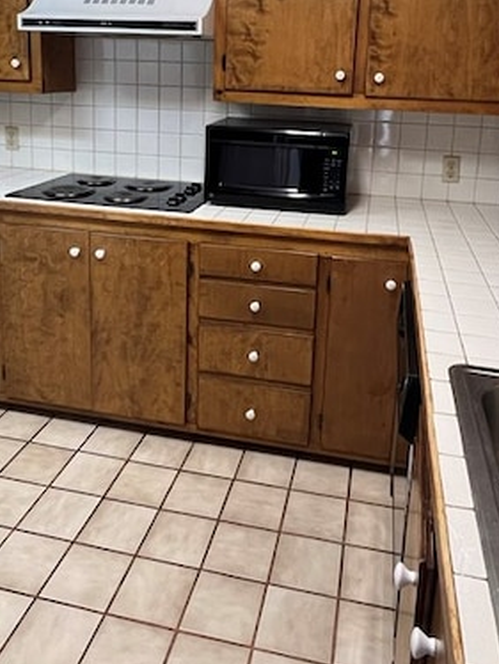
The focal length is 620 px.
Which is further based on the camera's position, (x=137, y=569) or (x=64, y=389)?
(x=64, y=389)

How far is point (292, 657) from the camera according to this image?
5.91 ft

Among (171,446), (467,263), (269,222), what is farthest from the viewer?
(171,446)

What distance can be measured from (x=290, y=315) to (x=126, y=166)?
1.12 metres

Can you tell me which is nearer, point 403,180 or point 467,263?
point 467,263

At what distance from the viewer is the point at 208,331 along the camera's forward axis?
2374 millimetres

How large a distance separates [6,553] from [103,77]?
1.87 metres

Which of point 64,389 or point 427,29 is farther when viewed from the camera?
point 64,389

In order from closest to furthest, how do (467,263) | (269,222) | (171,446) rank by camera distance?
(467,263), (269,222), (171,446)

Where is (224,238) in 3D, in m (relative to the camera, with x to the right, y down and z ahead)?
(-0.09, -0.35, 2.22)

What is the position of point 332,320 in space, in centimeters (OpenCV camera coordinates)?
(29, -7, 223)

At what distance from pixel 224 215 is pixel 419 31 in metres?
0.97

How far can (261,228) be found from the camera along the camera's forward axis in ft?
7.07

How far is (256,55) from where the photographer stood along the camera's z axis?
2.16 metres

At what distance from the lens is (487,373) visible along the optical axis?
121 centimetres

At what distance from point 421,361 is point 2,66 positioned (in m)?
2.11

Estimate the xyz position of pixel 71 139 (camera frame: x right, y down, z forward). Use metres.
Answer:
(-0.84, -0.92, 2.80)

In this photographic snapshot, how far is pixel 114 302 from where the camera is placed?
7.92 ft

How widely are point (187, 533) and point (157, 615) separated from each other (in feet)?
0.98

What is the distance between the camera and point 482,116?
2.38m

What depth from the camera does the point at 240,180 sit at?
2319mm

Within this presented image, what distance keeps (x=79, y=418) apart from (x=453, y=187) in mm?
1820

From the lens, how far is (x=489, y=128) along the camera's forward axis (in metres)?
2.40
